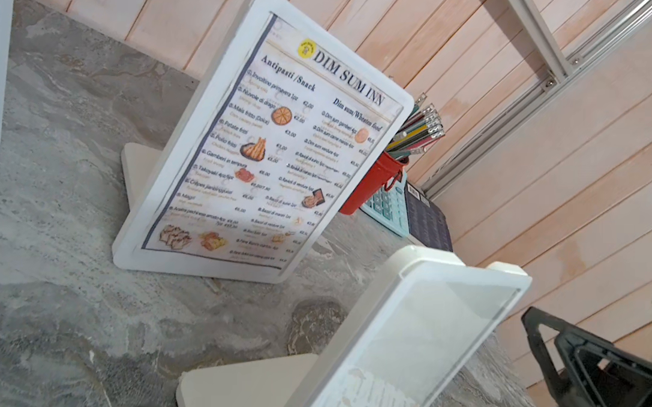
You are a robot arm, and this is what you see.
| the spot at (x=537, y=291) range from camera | 78cm |
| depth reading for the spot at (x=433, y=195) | 97cm |
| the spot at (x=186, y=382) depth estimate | 30cm |
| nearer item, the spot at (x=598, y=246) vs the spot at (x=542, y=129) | the spot at (x=598, y=246) |
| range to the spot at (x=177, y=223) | 32cm |
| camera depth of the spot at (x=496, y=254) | 85cm |
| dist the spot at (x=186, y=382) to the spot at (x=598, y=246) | 74cm |
